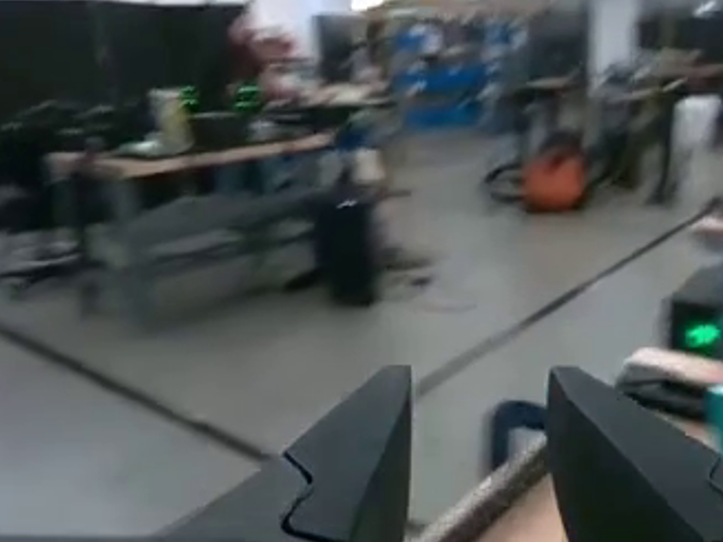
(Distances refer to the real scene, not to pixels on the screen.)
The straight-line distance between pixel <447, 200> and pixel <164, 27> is 2.81m.
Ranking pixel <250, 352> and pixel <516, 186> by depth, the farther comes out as pixel <516, 186>.
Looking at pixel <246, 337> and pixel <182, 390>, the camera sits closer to pixel <182, 390>.
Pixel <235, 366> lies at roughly 3.25m from the camera.
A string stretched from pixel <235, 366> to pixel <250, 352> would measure 0.15m.
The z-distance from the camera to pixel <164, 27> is 4.32m.
